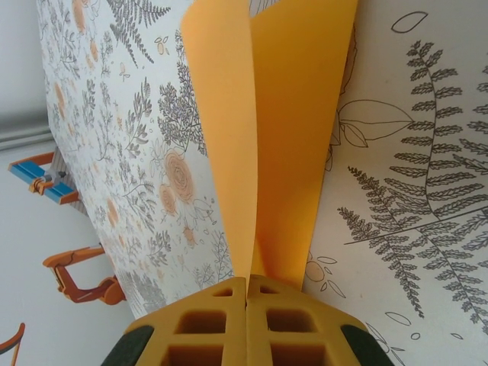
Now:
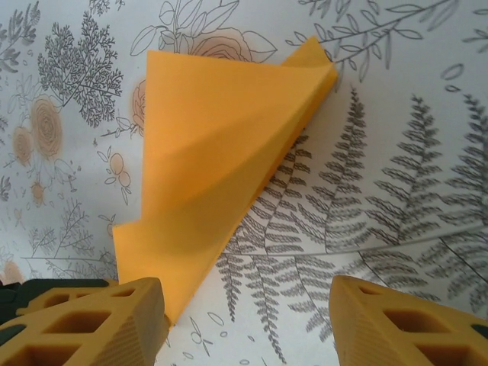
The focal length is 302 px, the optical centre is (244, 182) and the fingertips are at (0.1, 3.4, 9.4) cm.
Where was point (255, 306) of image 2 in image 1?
[448, 292]
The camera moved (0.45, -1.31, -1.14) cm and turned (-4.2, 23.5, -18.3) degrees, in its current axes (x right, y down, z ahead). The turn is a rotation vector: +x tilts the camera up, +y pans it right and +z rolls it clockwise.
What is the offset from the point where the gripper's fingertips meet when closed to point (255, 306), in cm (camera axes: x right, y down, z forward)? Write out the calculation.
Same point in image 1: (448, 292)
Lens distortion: small
Corrected for the turn = (448, 292) rotated by (4.2, -23.5, 18.3) degrees = (267, 285)
Parallax in y = 285 − 306 = -21 px
Pixels from centre = 285 − 182 = 103 px
Depth = (focal length × move down − pixels from centre × move ahead) ÷ parallax = (302 × (-1.31) − 103 × (-1.14)) ÷ (-21) = (-395.62 − (-117.42)) ÷ (-21) = -278.2 ÷ (-21) = 13.2 cm
Right of the camera = (x − centre x) × depth ÷ focal length = (255 − 244) × 13.2 ÷ 302 = 0.5 cm
Down from the camera = (y − centre y) × depth ÷ focal length = (306 − 182) × 13.2 ÷ 302 = 5.4 cm
From the fingertips = (right, down, depth) − fingertips = (0.5, 5.4, 13.2) − (0.1, 3.4, 9.4) = (0.4, 2.0, 3.8) cm
Between the fingers? no
